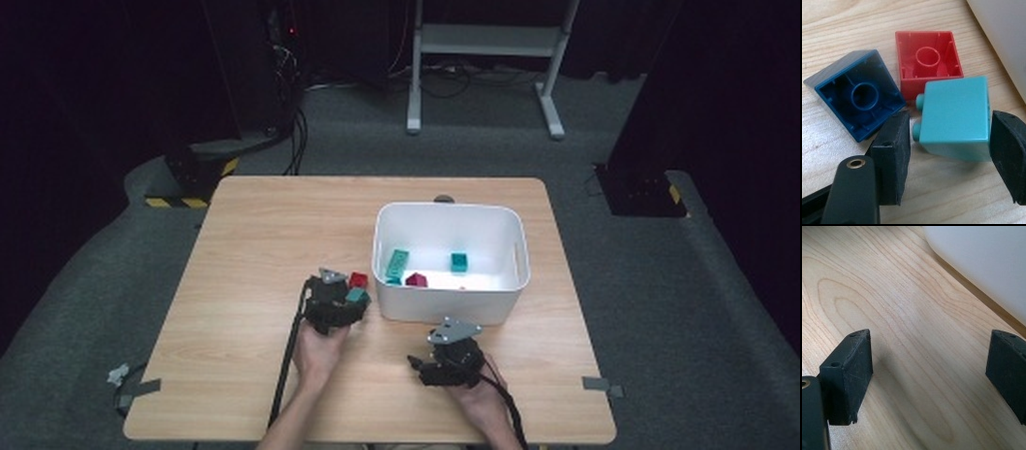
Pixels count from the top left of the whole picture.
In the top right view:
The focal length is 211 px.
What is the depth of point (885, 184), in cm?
6.9
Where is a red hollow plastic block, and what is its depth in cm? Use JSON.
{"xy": [928, 60], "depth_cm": 11.4}
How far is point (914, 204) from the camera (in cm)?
9.9
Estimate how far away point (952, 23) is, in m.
0.152
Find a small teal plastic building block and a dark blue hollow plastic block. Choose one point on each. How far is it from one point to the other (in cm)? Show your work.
Small teal plastic building block: pixel (956, 118), depth ~ 8.1 cm
Dark blue hollow plastic block: pixel (857, 91), depth ~ 9.7 cm
Offset across the image ~ 4.5 cm
Depth offset = 9.7 - 8.1 = 1.6 cm
Distance = sqrt(offset across the image**2 + depth offset**2) = sqrt(4.5**2 + 1.6**2) = 4.8 cm
